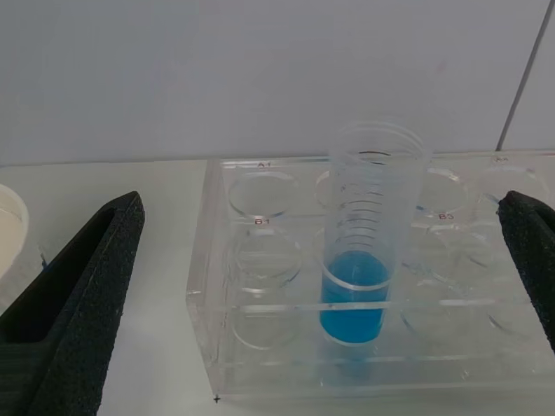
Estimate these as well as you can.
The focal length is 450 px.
I need to know which is nearer the camera, the surface at (80, 24) or the surface at (521, 312).
[1] the surface at (521, 312) [2] the surface at (80, 24)
=> 1
I need the actual distance from the surface at (143, 195) to the surface at (120, 338), not the on-screen one.
[1] 24.3 centimeters [2] 5.7 centimeters [3] 11.8 centimeters [4] 2.7 centimeters
=> 3
What's the camera's distance to the surface at (467, 322)?
[1] 71.7 centimeters [2] 22.5 centimeters [3] 12.6 centimeters [4] 40.2 centimeters
=> 2
I need to know: is the surface at (524, 101) over 20 centimeters from the camera?
[1] Yes [2] No
=> 1
What's the distance from my viewpoint to the surface at (143, 195)?
[1] 17.2 centimeters [2] 63.9 centimeters [3] 33.1 centimeters
=> 3
What's the depth to the surface at (120, 338)?
[1] 38.7 centimeters [2] 24.6 centimeters
=> 2
Camera-to-surface at (446, 169) range?
[1] 30.6 centimeters [2] 8.4 centimeters [3] 16.0 centimeters
=> 1
